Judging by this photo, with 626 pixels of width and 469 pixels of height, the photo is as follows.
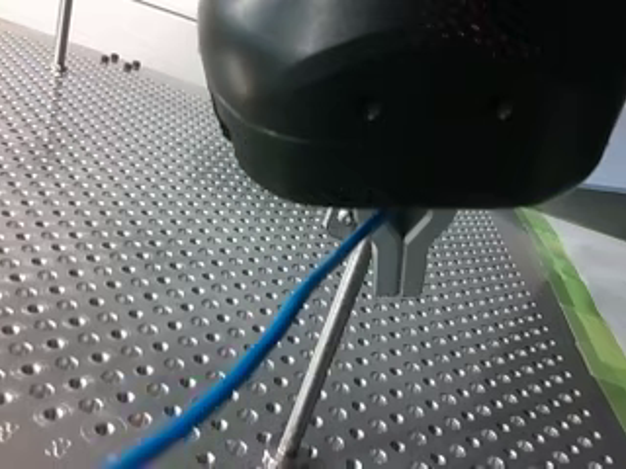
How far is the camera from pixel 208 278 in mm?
365

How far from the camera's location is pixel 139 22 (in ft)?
4.070

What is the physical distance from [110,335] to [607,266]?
0.563 meters

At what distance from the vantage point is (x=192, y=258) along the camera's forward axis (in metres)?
0.378

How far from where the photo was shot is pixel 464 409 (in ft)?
1.023

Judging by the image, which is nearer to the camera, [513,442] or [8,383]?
[8,383]

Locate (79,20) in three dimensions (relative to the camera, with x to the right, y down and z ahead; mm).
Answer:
(-451, -415, 1207)

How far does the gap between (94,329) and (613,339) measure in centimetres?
38.4

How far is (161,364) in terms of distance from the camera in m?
0.277

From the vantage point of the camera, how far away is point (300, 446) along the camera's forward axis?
0.252m

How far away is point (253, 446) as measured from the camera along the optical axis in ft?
0.806

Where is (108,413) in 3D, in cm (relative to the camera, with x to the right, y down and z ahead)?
(-8.1, 7.1, 24.1)

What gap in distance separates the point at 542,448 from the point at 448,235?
0.294m

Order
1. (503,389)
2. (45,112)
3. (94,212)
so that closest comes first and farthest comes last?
(503,389) < (94,212) < (45,112)

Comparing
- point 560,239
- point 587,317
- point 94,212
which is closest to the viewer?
point 94,212

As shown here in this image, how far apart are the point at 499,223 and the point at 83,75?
502 millimetres

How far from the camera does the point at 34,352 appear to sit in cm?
26.1

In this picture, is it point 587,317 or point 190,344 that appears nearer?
point 190,344

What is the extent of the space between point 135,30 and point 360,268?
1.180 metres

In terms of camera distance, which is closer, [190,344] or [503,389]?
[190,344]

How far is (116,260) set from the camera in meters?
0.349

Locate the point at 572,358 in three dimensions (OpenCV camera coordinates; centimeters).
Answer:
(18.2, 8.7, 40.5)

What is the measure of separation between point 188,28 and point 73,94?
2.311ft
